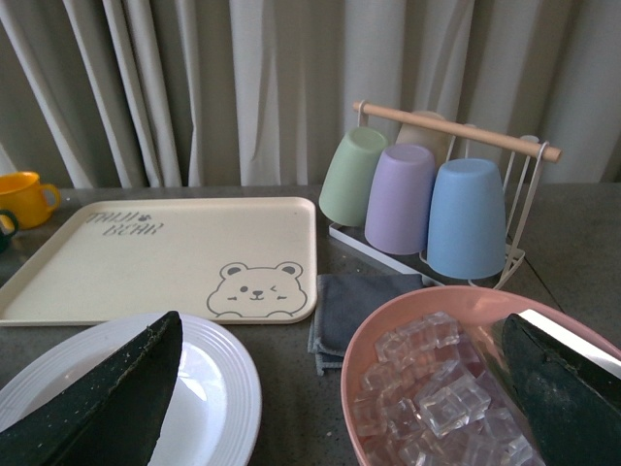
> Pick the nearer of pixel (x=457, y=307) and pixel (x=461, y=276). Format: JSON
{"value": "pixel (x=457, y=307)"}
> How far back from the lens is pixel (x=542, y=342) (cm)? Format: JSON
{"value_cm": 8.6}
> Okay, pixel (x=152, y=43) versus pixel (x=217, y=153): which one's closer to the camera? Format: JSON
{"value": "pixel (x=152, y=43)"}
> How far off is pixel (x=252, y=106) from whoever took this picture (cm)? Format: JSON
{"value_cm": 59.9}
> What is the distance between the camera and pixel (x=562, y=228) (cm)? Format: JSON
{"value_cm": 56.9}
> Not the pixel distance, the real one: how far is pixel (x=461, y=276) from pixel (x=562, y=228) (cm)? Format: JSON
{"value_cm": 29.4}
